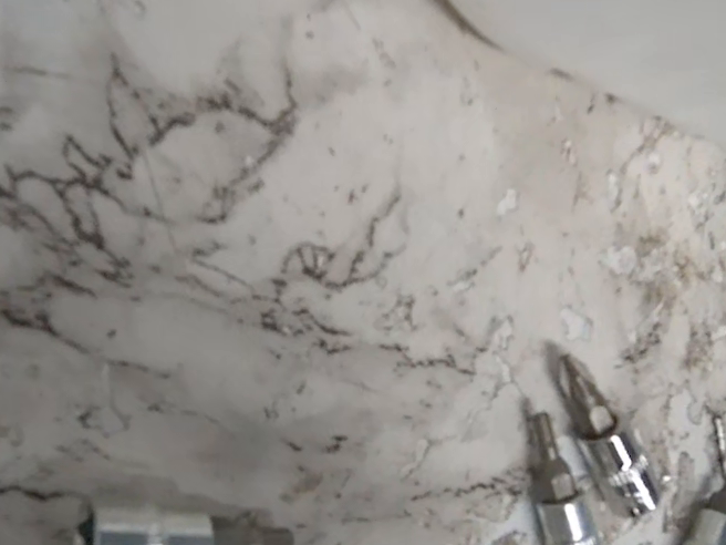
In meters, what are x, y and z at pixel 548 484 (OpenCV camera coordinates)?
(0.037, 0.041, 0.149)

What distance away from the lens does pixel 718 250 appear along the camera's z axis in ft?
0.638

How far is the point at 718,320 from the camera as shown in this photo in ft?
0.635

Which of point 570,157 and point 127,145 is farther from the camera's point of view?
point 570,157

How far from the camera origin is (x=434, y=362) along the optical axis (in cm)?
14.0

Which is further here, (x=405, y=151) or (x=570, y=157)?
(x=570, y=157)

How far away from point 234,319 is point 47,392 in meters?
0.030

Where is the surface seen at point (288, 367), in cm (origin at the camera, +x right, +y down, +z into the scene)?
(-1.3, 1.5, 12.2)

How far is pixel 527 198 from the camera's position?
157 millimetres

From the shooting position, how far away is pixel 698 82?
142 mm

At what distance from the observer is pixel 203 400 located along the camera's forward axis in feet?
0.370

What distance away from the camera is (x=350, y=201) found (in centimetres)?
13.2

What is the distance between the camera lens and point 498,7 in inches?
5.24

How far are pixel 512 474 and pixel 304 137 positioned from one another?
7.5 cm

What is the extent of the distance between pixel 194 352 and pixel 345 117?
0.047 meters

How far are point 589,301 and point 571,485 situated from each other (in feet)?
0.126

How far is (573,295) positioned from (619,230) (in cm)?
2.0

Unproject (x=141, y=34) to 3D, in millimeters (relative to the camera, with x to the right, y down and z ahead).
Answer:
(-33, -32, 112)

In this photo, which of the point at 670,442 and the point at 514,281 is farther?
the point at 670,442

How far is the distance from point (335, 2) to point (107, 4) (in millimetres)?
39

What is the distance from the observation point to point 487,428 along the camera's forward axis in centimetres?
14.7

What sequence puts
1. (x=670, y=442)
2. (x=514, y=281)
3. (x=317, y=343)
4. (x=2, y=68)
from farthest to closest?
1. (x=670, y=442)
2. (x=514, y=281)
3. (x=317, y=343)
4. (x=2, y=68)

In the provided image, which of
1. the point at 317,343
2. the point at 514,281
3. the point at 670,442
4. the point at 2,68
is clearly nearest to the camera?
the point at 2,68
